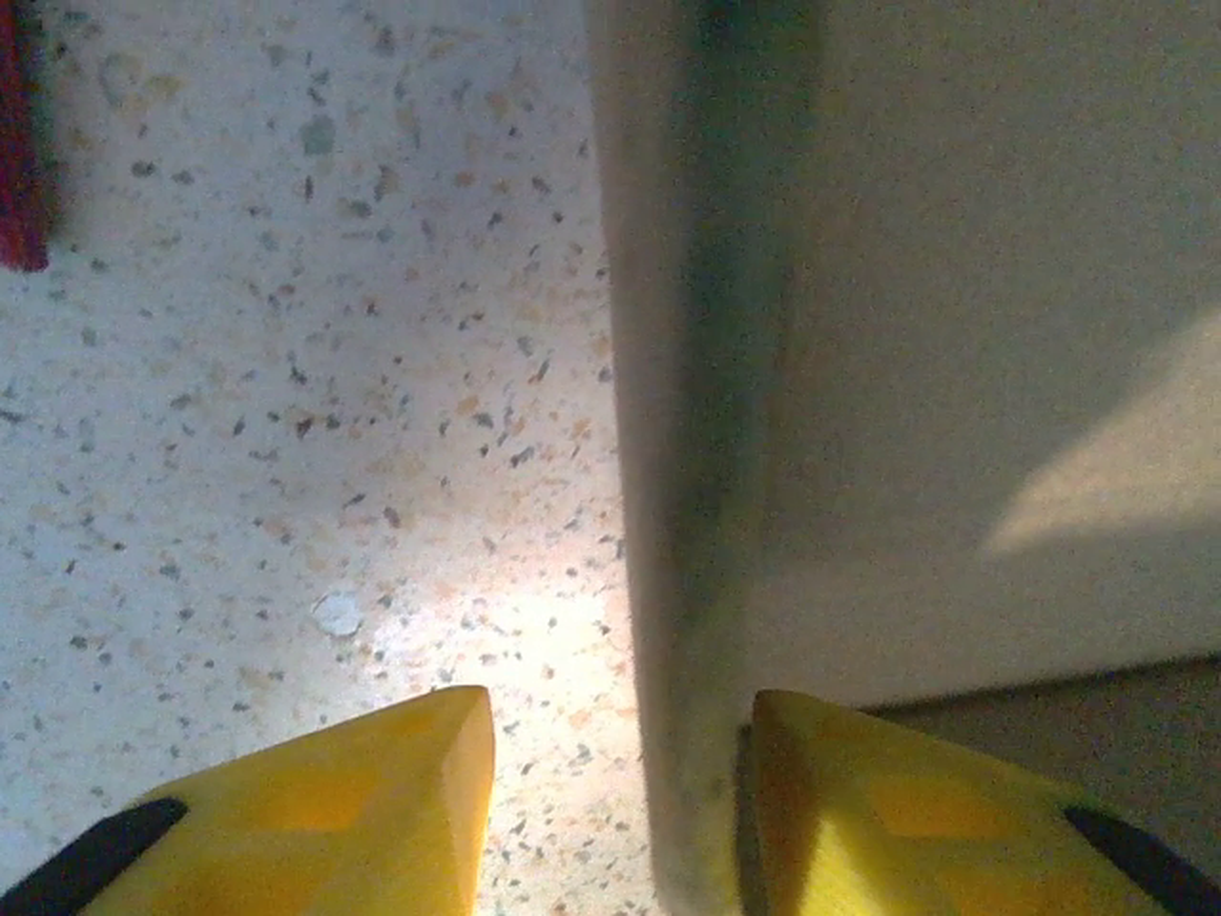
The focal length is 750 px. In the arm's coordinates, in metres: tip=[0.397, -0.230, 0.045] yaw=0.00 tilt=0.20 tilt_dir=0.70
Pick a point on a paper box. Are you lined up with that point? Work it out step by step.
Paper box: at (956, 344)
Going straight down, the gripper lands at: (591, 598)
Offset right in the image ≈ 0.057 m
Offset up in the image ≈ 0.041 m
Image right, in the arm's axes = (cos(yaw), sin(yaw)) = (cos(0.00), sin(0.00)) = (1.000, 0.000)
Image up, in the arm's axes = (-sin(yaw), cos(yaw)) = (0.000, 1.000)
Move = offset right * image right + offset up * image up = 0.057 * (1.000, 0.000) + 0.041 * (0.000, 1.000) = (0.057, 0.041) m
Goal = tip + move = (0.397, -0.230) + (0.057, 0.041) = (0.454, -0.189) m
Length of the move = sqrt(0.057^2 + 0.041^2) = 0.070 m
Lined up (within 0.02 m)? 0.070 >= 0.02, so no
